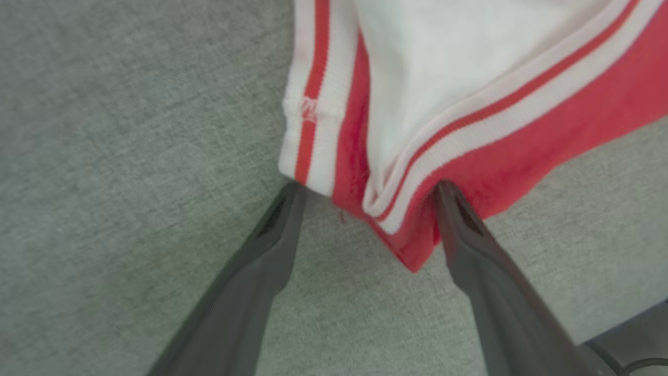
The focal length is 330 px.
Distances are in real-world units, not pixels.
spatial distance pixel column 103, row 245 to pixel column 90, row 165: 2 centimeters
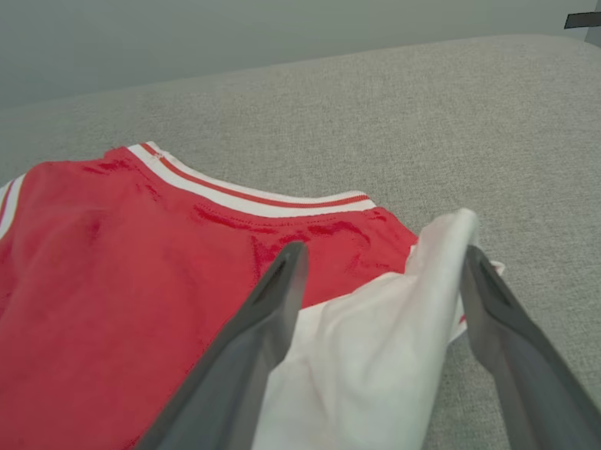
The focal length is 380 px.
spatial distance pixel column 65, row 379 to pixel column 102, row 433: 3 centimeters
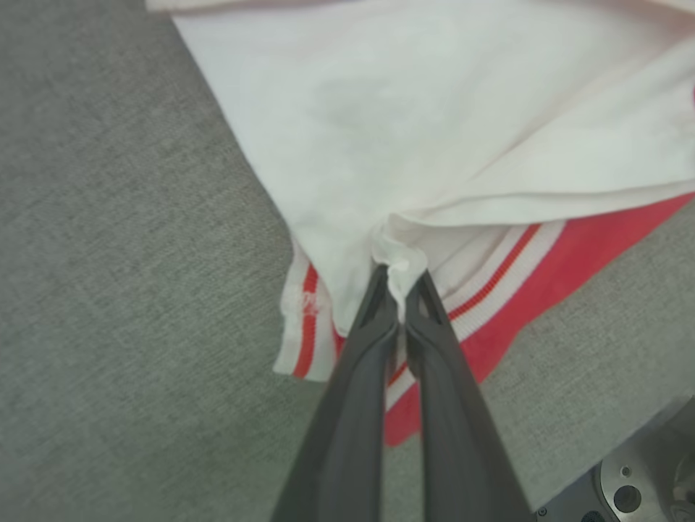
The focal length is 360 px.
spatial distance pixel column 344, row 291 to pixel column 609, row 251: 9 centimeters
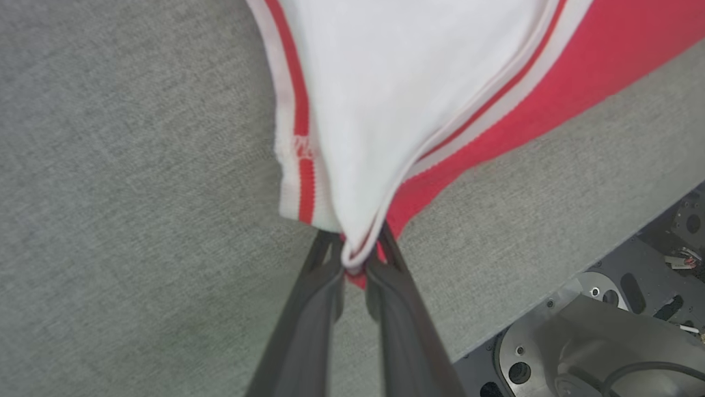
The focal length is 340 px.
spatial distance pixel column 53, row 370 to pixel column 653, row 172: 25 centimeters
